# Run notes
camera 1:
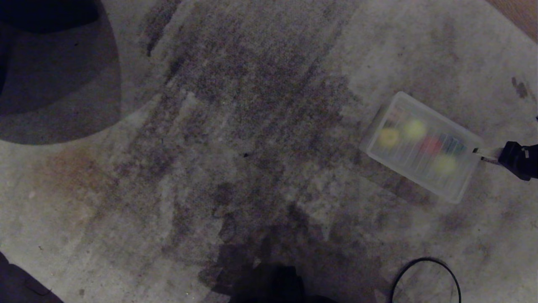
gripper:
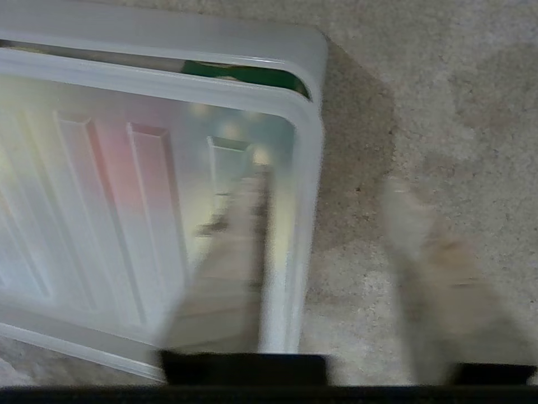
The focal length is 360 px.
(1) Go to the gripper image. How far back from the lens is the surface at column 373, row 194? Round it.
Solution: Approximately 21 cm.
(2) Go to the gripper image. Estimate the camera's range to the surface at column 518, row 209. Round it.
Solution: Approximately 19 cm.
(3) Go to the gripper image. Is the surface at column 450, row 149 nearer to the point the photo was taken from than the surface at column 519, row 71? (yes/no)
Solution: No.
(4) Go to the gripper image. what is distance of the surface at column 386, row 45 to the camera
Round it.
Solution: Approximately 16 cm.
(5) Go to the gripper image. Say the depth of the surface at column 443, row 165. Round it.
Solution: Approximately 18 cm.
